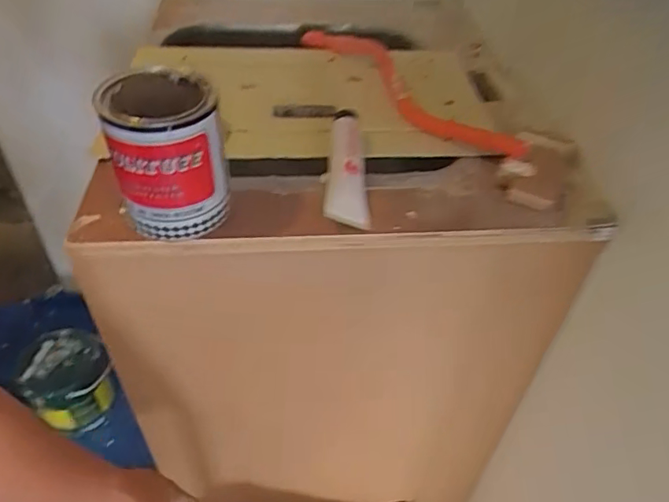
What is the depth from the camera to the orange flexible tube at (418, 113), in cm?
69.0
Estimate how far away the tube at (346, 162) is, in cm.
56.1
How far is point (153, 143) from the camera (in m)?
0.441
